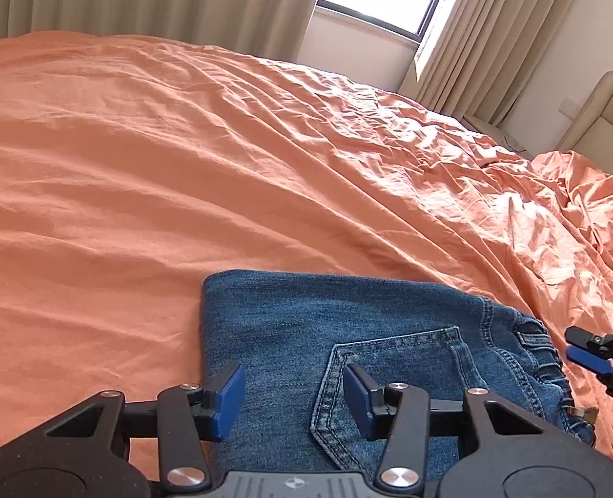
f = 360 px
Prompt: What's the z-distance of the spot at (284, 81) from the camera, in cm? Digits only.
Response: 69.6

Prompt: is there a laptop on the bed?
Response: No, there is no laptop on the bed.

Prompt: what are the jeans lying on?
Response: The jeans are lying on an orange sheet.

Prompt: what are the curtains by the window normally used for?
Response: blocking light and giving privacy

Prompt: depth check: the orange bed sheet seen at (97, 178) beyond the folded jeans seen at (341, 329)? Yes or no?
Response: Yes

